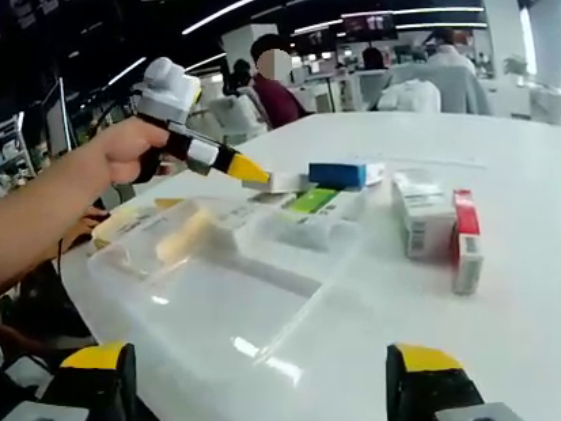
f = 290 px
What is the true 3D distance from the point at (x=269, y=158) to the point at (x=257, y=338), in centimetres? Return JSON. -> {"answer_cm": 56.5}
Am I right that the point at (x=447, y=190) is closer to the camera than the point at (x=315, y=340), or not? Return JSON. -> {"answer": false}
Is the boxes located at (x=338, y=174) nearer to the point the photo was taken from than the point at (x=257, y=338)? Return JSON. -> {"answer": false}
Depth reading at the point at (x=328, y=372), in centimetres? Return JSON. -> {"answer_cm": 18.6}
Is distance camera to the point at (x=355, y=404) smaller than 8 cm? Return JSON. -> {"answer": false}
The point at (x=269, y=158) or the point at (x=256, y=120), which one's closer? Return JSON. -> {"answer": "point at (x=269, y=158)"}
